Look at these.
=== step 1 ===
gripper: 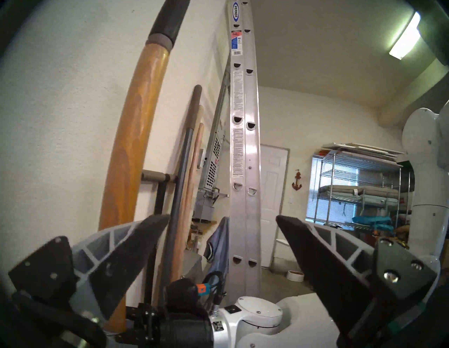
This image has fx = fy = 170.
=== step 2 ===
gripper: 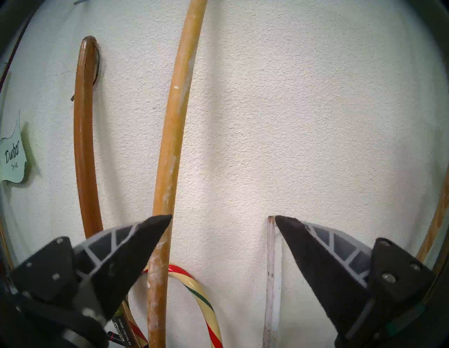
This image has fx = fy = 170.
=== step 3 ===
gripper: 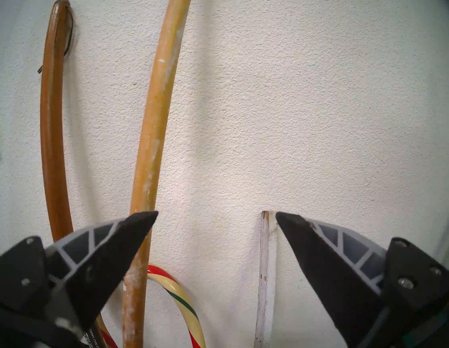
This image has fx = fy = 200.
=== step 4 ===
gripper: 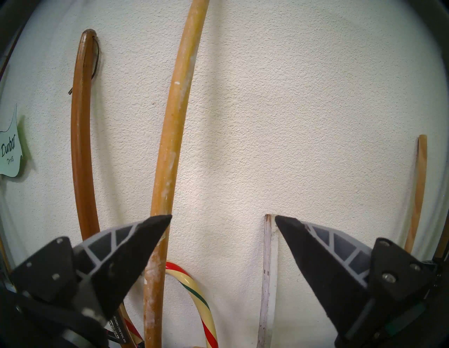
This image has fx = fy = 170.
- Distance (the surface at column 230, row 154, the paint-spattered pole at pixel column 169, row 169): 12.9 cm
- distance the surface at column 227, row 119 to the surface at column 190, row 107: 6.4 cm
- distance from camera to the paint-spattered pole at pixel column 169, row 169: 18.4 cm
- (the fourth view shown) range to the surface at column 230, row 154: 28.9 cm
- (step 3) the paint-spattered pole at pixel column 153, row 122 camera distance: 18.0 cm
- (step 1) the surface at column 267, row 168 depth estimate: 293.7 cm
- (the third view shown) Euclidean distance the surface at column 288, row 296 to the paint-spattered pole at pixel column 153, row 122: 38.8 cm
